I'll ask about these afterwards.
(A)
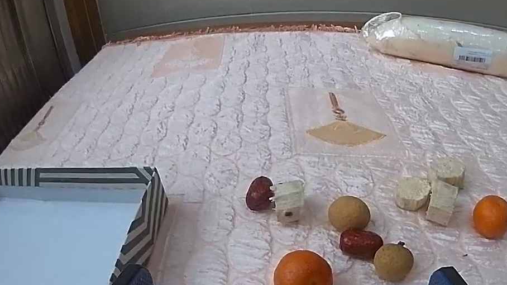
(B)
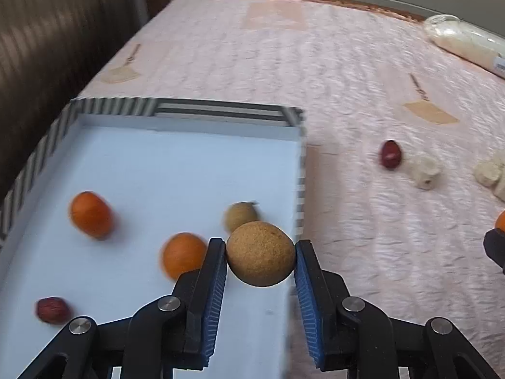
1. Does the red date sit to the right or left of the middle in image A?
Right.
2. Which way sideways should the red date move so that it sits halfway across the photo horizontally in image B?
Right.
